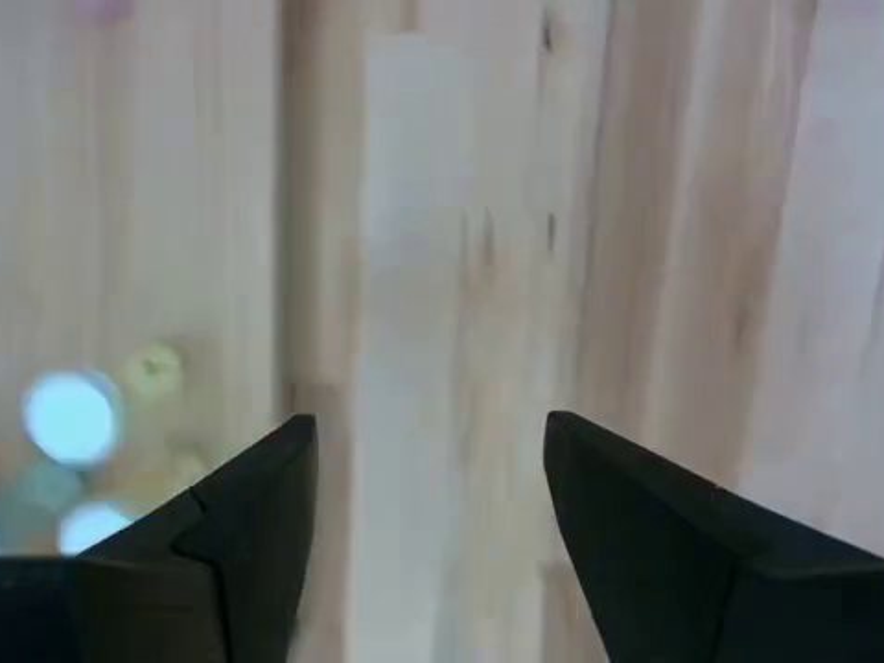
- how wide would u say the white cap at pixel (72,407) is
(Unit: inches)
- Around 1.1 inches
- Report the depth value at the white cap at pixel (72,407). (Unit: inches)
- Around 6.6 inches
